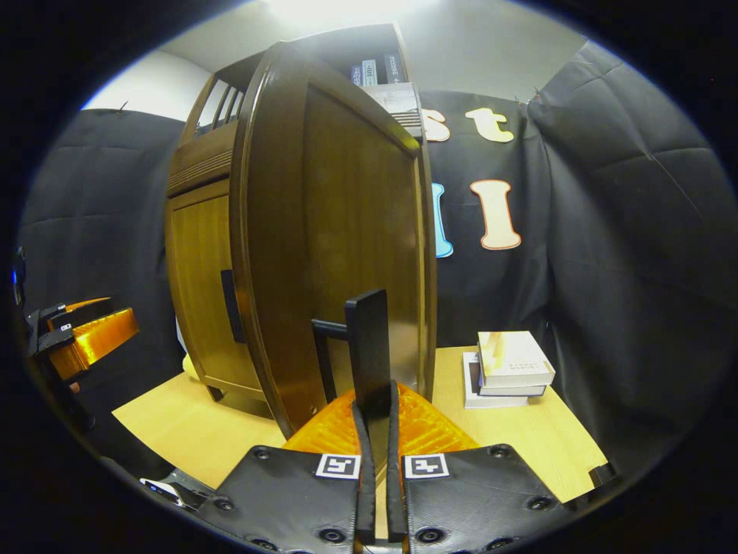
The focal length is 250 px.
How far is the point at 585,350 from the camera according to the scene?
2.005ft

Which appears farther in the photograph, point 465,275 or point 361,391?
point 465,275

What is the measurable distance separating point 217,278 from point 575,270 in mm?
1065

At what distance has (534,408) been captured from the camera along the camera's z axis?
38.7 cm

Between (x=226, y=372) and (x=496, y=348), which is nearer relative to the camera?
(x=226, y=372)

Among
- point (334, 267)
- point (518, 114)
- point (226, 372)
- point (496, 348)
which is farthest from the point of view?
point (518, 114)

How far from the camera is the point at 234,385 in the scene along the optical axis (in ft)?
1.26

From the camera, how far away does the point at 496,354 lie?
50.4cm

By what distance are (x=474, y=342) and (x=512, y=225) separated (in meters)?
0.49

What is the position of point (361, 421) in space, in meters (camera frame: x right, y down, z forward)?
(-0.004, 0.074, 0.094)

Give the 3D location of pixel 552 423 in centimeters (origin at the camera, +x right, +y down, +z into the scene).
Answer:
(38.4, 35.0, 32.1)

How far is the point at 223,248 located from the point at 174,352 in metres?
0.55

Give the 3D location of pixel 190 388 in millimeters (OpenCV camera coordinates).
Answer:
(-517, 352, 498)

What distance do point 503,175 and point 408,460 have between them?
94.0cm

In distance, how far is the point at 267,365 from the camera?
0.11 m

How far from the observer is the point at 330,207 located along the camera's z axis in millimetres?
150

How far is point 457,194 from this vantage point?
2.496ft

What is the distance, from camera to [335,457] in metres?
0.06

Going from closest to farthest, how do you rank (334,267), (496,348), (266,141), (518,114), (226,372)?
(266,141) < (334,267) < (226,372) < (496,348) < (518,114)

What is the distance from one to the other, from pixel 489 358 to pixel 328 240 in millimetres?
513

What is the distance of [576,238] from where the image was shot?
0.67m

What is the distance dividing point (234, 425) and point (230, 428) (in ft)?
0.04
